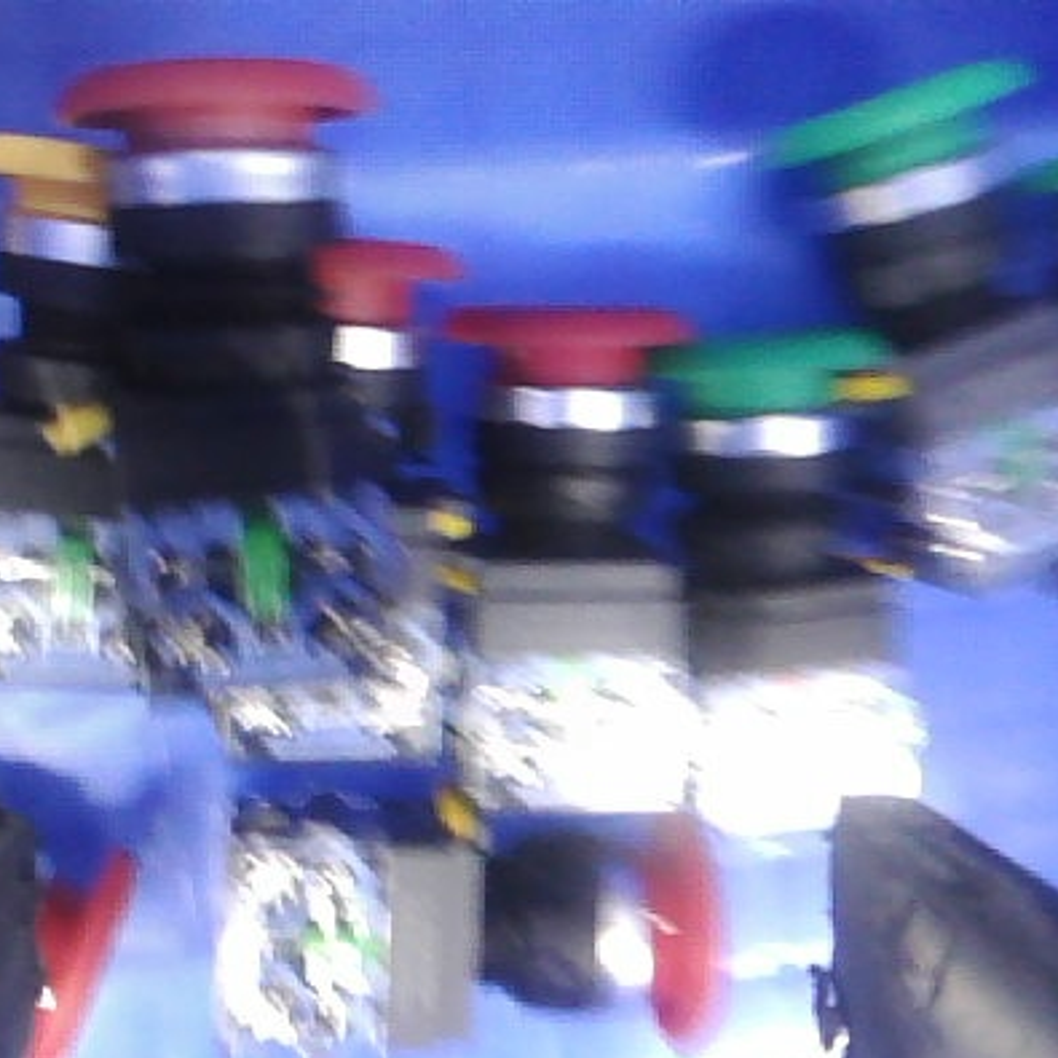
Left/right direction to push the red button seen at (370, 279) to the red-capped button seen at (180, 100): left.
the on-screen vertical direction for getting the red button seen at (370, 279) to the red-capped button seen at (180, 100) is up
